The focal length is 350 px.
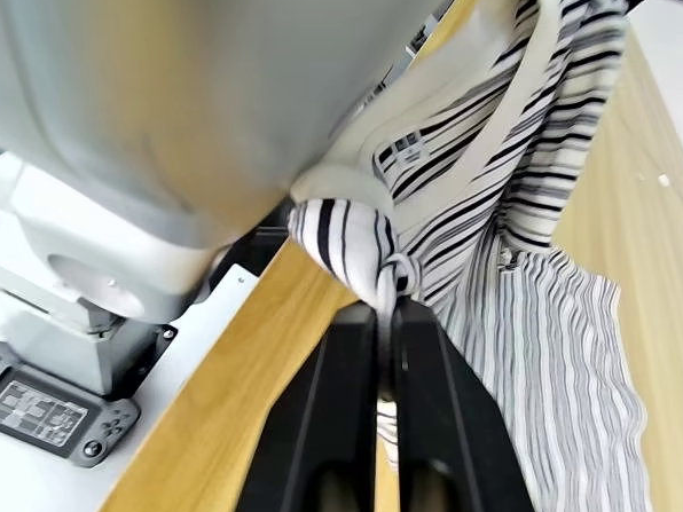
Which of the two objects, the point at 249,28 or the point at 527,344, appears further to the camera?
the point at 527,344

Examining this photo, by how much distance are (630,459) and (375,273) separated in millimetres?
359

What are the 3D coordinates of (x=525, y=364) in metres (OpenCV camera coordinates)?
(0.160, 0.095, 0.292)

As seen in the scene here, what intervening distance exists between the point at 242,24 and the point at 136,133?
0.134 feet

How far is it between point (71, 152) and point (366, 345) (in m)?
0.100

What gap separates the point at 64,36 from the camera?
0.267 ft

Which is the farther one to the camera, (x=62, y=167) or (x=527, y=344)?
(x=527, y=344)

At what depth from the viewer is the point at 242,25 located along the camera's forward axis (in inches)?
3.68

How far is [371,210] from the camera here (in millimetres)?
101

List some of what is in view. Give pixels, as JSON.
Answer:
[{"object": "collar", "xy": [519, 78]}, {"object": "handheld controller", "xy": [44, 415]}]

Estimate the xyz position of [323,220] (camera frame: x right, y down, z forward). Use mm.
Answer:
(-5, -10, 100)

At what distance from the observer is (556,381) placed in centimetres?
29.3

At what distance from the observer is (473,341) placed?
0.288 m

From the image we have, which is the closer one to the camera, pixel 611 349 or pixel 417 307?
pixel 417 307

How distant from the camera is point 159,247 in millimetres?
169

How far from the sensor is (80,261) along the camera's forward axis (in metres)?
0.189

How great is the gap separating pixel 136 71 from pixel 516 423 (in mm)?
311

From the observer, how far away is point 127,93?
93 millimetres
